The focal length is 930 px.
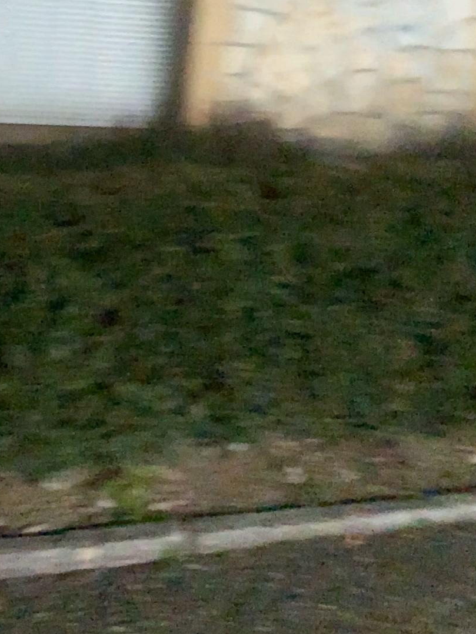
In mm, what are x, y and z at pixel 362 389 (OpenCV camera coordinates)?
(286, 165, 2197)

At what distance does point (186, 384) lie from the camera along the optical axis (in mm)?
2065

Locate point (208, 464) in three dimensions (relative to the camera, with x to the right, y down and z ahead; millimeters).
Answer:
(-75, 364, 2355)

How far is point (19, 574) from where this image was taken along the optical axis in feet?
6.58

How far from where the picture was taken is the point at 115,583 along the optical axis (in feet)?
6.70

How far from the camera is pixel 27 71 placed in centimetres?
469

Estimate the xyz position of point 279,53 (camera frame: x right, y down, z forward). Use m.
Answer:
(0.22, -1.38, 4.84)

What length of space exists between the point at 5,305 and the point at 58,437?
0.36 m

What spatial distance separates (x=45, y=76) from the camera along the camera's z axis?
472cm

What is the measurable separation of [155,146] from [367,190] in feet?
5.50

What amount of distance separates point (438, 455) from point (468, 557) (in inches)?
13.7

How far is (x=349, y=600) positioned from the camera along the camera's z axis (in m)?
2.09

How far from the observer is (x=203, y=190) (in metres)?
2.03

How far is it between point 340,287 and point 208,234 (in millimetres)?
350

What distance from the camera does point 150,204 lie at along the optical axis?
1930 mm

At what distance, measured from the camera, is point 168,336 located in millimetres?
2009
